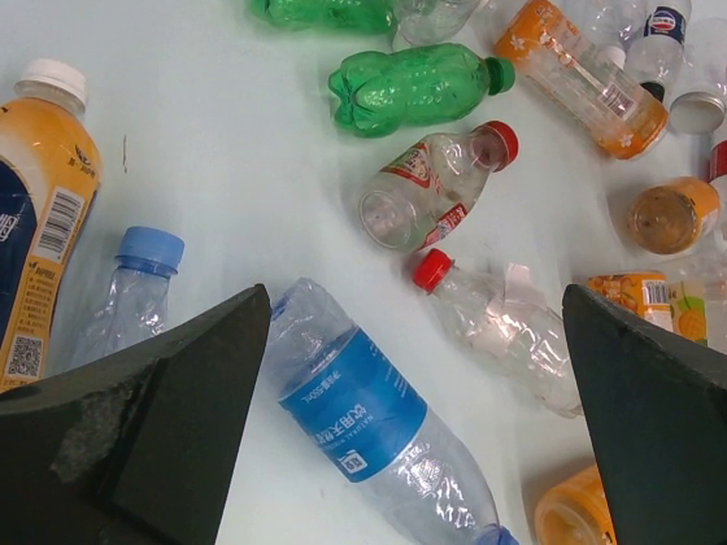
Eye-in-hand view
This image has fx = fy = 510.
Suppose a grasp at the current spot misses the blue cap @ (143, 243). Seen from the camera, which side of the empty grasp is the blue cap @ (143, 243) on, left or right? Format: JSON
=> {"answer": "left"}
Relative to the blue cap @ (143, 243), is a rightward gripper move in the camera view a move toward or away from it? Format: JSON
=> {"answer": "away from"}
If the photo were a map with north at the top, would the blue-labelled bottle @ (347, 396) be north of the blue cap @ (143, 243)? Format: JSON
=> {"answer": "no"}
